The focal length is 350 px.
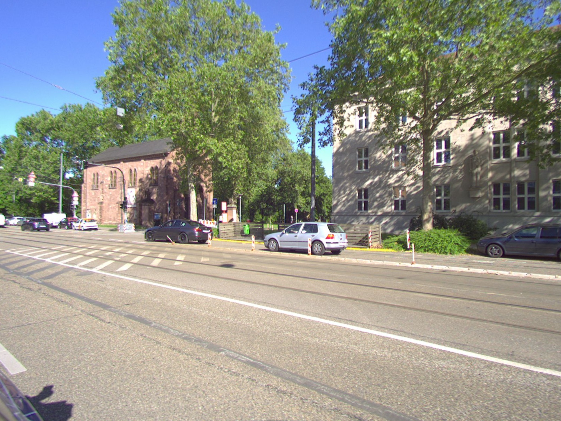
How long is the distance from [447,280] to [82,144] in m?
64.7

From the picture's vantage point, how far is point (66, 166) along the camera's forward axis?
66.3 meters

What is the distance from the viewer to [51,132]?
209ft

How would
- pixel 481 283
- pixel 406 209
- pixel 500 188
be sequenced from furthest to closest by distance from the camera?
pixel 406 209, pixel 500 188, pixel 481 283

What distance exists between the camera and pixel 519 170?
23522 millimetres

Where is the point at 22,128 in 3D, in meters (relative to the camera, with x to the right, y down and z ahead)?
(-47.94, -14.91, 64.88)

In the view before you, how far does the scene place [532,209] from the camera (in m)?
23.2

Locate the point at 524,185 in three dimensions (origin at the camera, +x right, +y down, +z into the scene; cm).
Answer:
(1691, -169, 2437)

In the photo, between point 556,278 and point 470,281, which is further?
point 556,278

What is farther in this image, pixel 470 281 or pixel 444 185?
pixel 444 185

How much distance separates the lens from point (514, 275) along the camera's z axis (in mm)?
10727

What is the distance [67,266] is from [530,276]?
47.8ft

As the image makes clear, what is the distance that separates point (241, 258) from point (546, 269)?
11324 millimetres

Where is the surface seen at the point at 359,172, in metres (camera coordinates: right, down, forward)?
(6.94, -3.19, 30.59)

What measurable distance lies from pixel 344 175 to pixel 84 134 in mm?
48985

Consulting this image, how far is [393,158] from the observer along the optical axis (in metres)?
28.8

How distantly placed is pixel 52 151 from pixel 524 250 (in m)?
73.0

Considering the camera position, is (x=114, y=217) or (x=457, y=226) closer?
(x=457, y=226)

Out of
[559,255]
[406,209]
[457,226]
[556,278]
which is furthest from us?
[406,209]

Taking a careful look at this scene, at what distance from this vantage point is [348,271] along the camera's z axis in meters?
10.9

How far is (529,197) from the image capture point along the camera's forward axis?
23261 mm

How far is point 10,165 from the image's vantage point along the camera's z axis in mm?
66096

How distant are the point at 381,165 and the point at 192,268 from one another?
71.6ft
